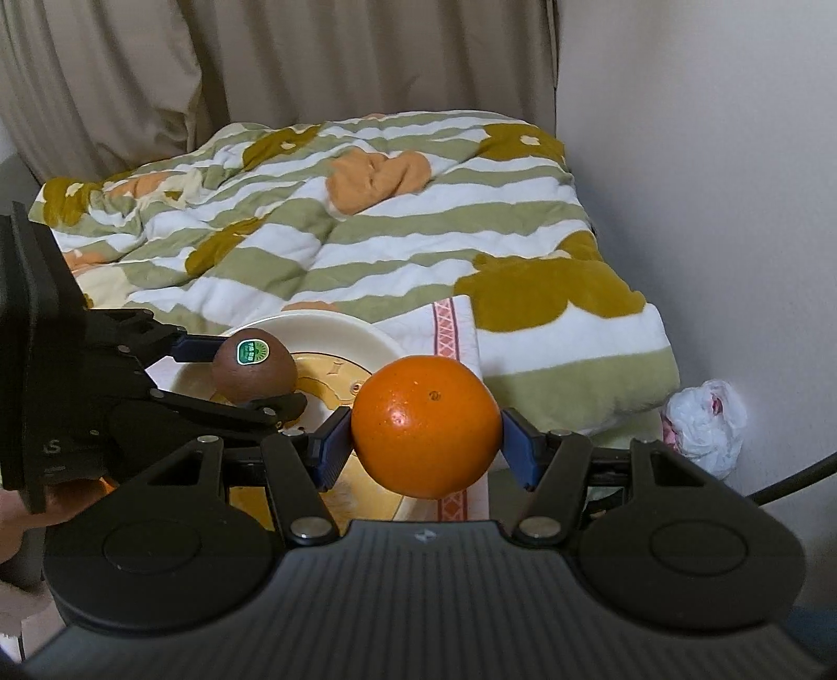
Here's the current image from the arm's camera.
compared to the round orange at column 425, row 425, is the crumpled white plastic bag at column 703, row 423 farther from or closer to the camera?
farther

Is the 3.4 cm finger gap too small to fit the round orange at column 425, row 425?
Yep.

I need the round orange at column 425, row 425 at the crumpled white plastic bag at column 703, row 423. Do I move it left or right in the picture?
right

